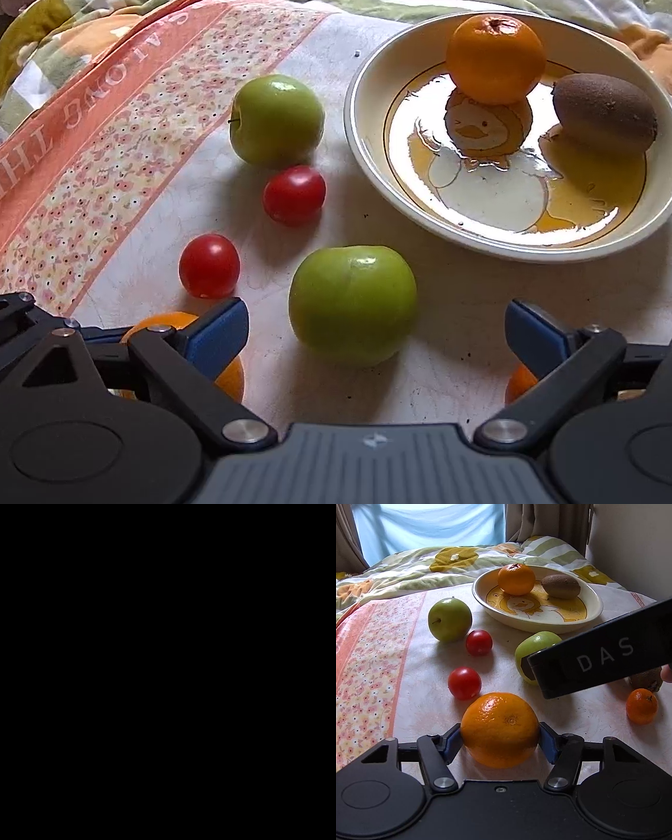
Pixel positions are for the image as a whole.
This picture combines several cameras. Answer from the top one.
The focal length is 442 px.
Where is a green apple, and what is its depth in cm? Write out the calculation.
Location: (352, 302)
Edge pixels: (288, 305), (417, 305)
Size in the image = 417 - 288 = 129 px
Physical size: about 5.1 cm
Depth = focal length * physical size / size in the image = 442 * 5.1 / 129 = 17.5 cm
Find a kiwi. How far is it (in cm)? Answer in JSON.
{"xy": [603, 112], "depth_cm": 21.2}
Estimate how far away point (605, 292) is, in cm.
19.2
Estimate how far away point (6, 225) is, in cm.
25.8
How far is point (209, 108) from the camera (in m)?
0.306
